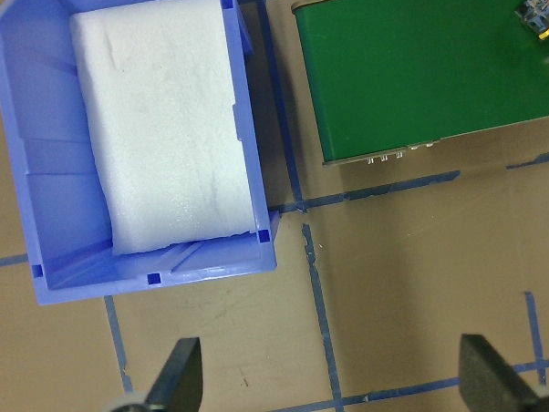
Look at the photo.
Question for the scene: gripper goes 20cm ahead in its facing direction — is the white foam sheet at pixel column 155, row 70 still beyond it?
Yes
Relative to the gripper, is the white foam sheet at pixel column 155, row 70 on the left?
Yes
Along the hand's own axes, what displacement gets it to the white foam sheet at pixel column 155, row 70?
Left: 16.0cm; up: 15.5cm; forward: 30.1cm
